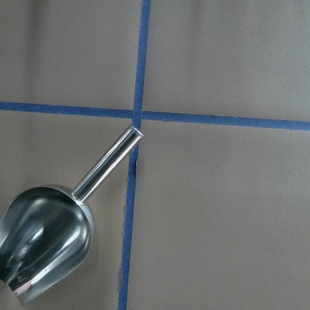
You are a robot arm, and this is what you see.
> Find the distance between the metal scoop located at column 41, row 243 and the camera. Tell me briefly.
12.3 in from the camera.
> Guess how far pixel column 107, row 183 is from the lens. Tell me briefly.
Around 13.7 in.
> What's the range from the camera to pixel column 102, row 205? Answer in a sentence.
I'd estimate 13.7 in.
